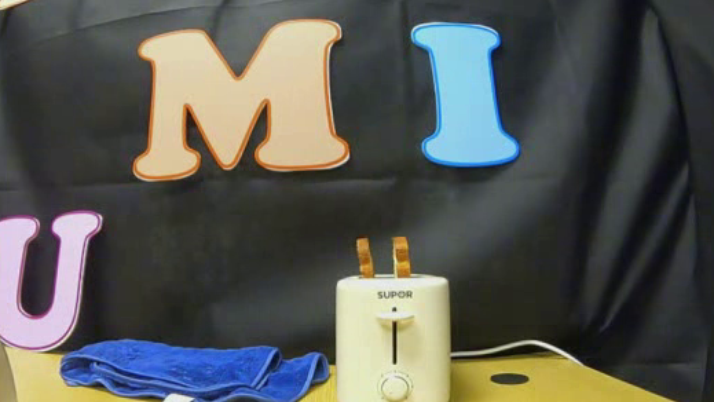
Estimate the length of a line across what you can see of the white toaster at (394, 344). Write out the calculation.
Real span ≈ 12.3 cm
Edges: (336, 344), (449, 344)
Span in the image = 449 - 336 = 113 px
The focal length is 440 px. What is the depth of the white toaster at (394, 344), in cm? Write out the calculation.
Depth = focal length · real span / span in the image = 440 · 12.3 / 113 = 47.9 cm
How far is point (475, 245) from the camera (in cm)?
77.0
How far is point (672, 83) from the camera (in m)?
0.777
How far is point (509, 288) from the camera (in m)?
0.776
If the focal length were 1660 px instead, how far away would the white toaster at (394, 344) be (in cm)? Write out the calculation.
Depth = focal length · real span / span in the image = 1660 · 12.3 / 113 = 180.7 cm
